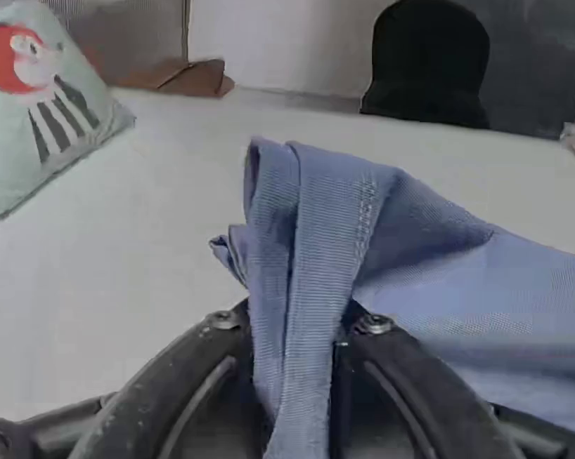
- Identify whichever of point (3, 221) and point (424, 83) lies farther from the camera. Reply in plain English.
- Depth comparison of point (3, 221) and point (424, 83): the farther is point (424, 83).
- Depth to point (409, 29), please. Reply in plain English.
- The scene depth at point (409, 29) is 1.39 meters.
- Verify: point (308, 78) has smaller depth from the camera than point (88, 156).
- No
- Tell me the distance between the camera and point (546, 235). Reply in plain English.
- In camera coordinates, point (546, 235) has a depth of 0.60 meters.
- What is the depth value of point (512, 85)? Reply in plain English.
- In camera coordinates, point (512, 85) has a depth of 2.24 meters.
- What is the distance between point (3, 221) and point (88, 156), measured point to point? Reply in plain English.
- The 3D distance between point (3, 221) and point (88, 156) comes to 0.23 meters.
- What's the length of the vector from point (308, 78) to point (512, 85)? Reply in plain English.
- From point (308, 78) to point (512, 85) it is 1.38 meters.
